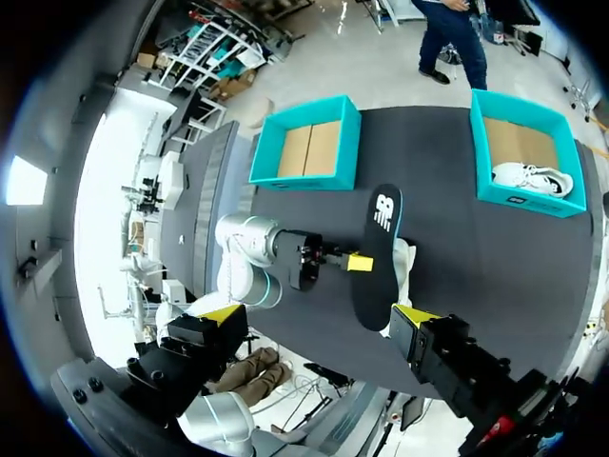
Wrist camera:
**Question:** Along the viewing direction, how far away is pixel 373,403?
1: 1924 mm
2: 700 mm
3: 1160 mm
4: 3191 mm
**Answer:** 2

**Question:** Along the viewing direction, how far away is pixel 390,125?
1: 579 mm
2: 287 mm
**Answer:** 1

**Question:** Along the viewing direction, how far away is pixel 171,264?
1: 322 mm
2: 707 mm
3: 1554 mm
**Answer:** 3

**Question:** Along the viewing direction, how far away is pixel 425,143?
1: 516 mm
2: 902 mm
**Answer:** 1

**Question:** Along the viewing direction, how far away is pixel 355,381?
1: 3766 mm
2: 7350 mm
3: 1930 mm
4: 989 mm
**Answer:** 4

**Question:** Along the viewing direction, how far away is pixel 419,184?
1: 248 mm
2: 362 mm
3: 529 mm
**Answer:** 3

